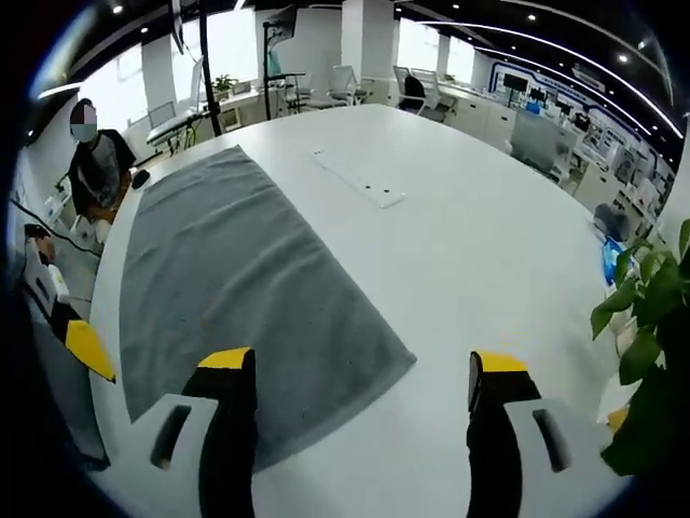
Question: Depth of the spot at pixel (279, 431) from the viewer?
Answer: 5.5 inches

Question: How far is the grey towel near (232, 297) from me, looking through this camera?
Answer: 9.1 inches

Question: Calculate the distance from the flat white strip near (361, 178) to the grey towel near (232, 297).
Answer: 11.9 inches

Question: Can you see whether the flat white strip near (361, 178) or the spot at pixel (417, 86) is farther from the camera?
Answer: The spot at pixel (417, 86)

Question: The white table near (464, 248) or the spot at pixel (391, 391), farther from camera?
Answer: The white table near (464, 248)

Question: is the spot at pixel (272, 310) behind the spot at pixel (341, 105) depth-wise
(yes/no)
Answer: No

